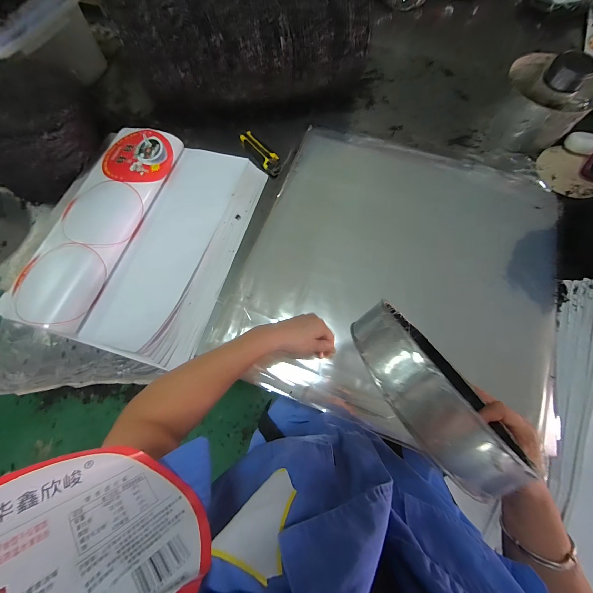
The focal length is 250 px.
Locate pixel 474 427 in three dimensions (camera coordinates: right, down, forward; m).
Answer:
(0.117, 0.086, 0.167)

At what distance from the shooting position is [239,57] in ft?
1.603

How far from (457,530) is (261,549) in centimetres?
19.3

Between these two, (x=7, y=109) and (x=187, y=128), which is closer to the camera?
(x=7, y=109)

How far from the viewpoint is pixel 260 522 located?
0.599 feet

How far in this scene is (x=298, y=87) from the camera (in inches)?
22.20

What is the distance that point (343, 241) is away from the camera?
524 millimetres

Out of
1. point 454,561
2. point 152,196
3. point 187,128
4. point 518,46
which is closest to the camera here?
point 454,561

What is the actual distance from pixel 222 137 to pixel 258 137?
0.297 ft

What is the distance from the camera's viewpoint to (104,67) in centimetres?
66.5

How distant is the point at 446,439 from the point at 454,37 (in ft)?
3.909

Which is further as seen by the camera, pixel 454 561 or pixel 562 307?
pixel 562 307

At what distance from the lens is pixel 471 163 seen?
63.1 cm

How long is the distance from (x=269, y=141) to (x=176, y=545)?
29.69 inches

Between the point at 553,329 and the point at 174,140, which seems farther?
the point at 174,140

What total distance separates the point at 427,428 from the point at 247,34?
0.666 metres

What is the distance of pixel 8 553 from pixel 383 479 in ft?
0.865

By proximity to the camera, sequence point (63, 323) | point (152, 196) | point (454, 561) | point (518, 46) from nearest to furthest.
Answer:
1. point (454, 561)
2. point (63, 323)
3. point (152, 196)
4. point (518, 46)

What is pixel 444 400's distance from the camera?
175 millimetres

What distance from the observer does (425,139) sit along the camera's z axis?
616 mm

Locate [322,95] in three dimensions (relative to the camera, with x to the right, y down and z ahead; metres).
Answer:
(0.062, -0.470, 0.596)

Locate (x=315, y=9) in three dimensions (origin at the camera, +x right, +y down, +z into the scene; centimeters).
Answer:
(3.5, -52.9, 47.0)

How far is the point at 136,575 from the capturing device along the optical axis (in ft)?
0.491
